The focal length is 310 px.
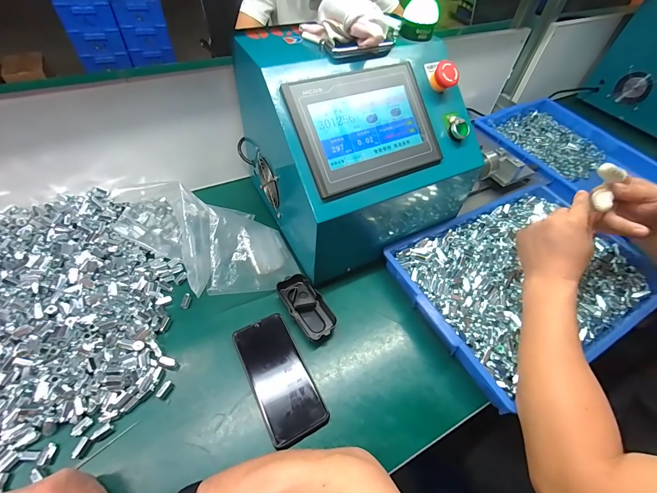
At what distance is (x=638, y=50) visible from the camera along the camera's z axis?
0.845 metres

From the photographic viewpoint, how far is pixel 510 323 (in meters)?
0.462

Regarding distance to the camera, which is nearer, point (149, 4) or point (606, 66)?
point (606, 66)

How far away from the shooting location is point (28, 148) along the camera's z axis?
46.7 centimetres

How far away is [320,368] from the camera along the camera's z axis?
447 mm

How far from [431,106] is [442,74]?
0.043 m

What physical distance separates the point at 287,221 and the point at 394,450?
38.4 centimetres

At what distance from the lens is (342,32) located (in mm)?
418

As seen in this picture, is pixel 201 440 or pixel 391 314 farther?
pixel 391 314

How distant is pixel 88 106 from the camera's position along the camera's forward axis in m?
0.451

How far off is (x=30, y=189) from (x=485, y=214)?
0.796 m

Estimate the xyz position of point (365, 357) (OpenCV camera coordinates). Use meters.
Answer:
(0.055, 0.166, 0.465)

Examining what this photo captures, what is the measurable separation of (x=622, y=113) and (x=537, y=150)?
1.230 ft

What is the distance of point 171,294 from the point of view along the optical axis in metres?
0.490

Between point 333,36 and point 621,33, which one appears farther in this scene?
point 621,33

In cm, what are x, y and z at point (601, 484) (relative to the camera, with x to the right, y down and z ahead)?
(24.7, 21.6, 28.2)

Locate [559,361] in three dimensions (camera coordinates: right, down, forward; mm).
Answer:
(261, 130, 352)

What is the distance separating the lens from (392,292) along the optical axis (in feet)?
1.732

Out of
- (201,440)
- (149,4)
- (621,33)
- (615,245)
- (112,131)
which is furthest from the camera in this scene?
(149,4)

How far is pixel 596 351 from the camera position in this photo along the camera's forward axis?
0.445m

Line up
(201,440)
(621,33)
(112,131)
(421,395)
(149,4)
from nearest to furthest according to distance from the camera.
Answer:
(201,440), (421,395), (112,131), (621,33), (149,4)

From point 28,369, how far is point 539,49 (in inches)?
47.68

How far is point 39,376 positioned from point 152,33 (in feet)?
7.087
